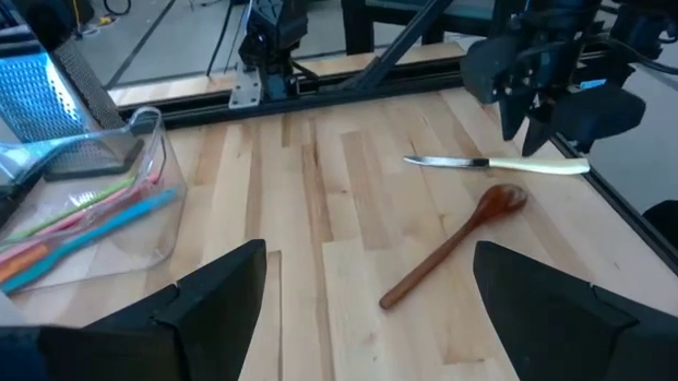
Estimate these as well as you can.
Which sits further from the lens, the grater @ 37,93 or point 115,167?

point 115,167

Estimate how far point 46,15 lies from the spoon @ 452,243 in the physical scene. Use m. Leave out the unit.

0.513

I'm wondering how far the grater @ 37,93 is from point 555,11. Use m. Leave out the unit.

0.571

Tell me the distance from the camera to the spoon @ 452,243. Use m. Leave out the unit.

0.362

